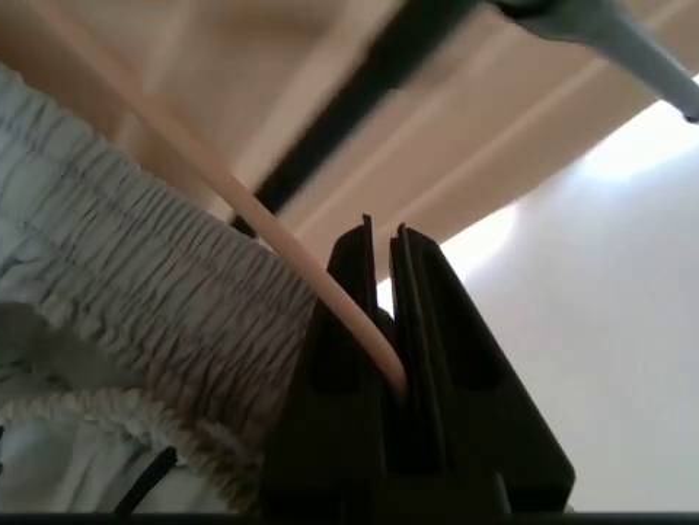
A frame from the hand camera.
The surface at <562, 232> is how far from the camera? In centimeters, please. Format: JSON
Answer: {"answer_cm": 90.5}
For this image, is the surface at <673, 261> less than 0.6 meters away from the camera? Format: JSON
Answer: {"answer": false}
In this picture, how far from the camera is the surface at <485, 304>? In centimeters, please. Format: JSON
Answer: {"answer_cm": 104.0}
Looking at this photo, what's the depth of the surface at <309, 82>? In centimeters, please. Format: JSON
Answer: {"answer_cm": 48.6}
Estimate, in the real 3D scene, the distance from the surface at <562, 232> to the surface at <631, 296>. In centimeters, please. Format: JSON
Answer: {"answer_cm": 16.5}
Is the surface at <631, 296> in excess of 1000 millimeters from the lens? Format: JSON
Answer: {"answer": false}
